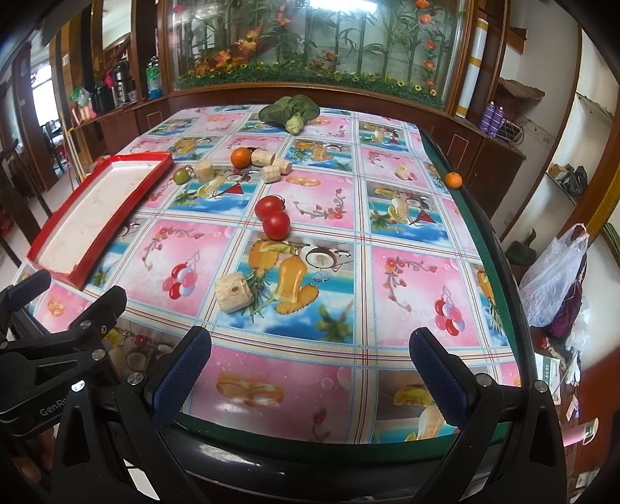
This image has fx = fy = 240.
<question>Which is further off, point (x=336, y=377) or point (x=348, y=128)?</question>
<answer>Point (x=348, y=128)</answer>
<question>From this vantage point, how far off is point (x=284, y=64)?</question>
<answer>Around 101.9 centimeters</answer>
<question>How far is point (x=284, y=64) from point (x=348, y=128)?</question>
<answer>Around 96.1 centimeters</answer>
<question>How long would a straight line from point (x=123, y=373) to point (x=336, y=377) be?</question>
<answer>Around 19.1 centimeters</answer>
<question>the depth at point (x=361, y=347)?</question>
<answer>Around 18.9 centimeters</answer>
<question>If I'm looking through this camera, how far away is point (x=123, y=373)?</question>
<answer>Around 14.7 centimeters</answer>
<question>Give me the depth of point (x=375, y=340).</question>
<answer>Around 19.5 centimeters</answer>
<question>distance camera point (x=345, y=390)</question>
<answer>Around 16.3 centimeters</answer>
